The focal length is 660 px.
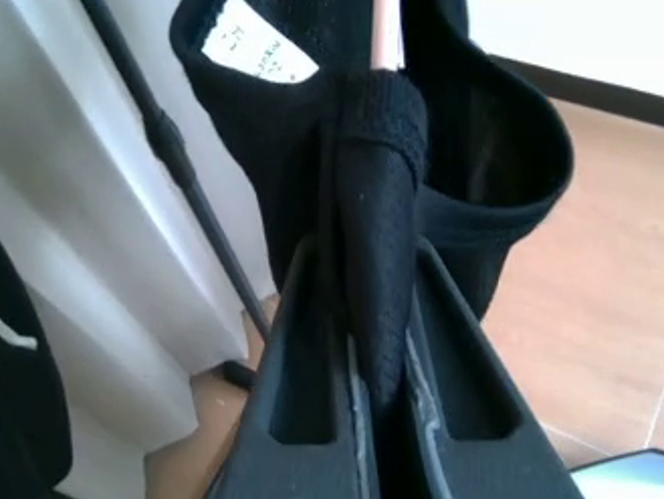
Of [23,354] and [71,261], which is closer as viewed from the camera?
[23,354]

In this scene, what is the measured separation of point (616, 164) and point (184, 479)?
3.927ft

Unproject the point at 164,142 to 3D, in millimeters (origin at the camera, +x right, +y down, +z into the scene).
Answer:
(-168, -107, 657)

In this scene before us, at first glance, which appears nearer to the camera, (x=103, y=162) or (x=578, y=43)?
(x=103, y=162)

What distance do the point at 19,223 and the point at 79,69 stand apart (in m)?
0.20

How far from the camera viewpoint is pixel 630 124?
162.2cm

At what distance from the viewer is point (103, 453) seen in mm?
1124

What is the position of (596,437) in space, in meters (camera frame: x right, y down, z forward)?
(0.493, 0.351, 1.224)

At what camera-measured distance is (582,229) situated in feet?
4.87

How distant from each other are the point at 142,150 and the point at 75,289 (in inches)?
8.83

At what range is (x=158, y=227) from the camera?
3.260ft

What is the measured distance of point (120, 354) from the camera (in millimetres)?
1058

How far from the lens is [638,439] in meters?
1.21

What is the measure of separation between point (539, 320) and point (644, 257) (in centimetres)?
27.3

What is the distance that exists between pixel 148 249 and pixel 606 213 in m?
1.03

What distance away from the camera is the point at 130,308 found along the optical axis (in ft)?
3.58

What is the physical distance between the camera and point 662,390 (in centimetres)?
125.5

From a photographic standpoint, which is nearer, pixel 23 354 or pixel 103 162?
pixel 23 354

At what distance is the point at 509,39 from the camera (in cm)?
162.8

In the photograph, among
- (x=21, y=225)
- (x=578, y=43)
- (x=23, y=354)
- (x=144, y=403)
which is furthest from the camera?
(x=578, y=43)

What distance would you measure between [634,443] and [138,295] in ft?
3.06

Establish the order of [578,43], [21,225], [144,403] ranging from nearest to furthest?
[21,225] → [144,403] → [578,43]

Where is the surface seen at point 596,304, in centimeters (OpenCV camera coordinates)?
(55.0, 11.4, 137.9)
